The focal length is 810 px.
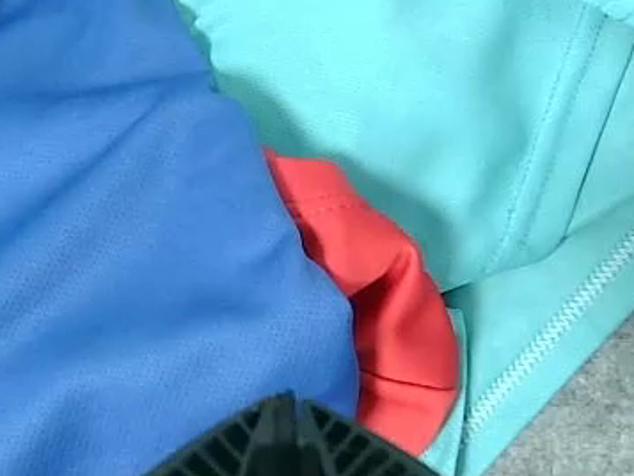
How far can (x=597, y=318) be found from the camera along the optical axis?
22.6 centimetres

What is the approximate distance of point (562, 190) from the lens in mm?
224

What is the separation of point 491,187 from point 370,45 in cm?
5.1

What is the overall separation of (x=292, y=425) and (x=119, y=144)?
10.6 cm

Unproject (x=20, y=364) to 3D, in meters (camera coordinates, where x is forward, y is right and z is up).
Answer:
(0.189, -0.069, -0.030)

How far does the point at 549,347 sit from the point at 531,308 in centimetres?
1.2

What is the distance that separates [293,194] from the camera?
0.656 ft

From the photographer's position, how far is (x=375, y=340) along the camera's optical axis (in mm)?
204

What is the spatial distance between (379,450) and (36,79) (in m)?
0.151

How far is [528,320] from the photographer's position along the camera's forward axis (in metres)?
0.227

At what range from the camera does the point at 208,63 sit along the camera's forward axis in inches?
8.85

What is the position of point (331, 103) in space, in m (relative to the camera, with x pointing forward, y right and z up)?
(0.223, 0.004, 0.037)

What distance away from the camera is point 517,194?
0.734 ft

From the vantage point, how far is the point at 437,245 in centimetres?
22.1
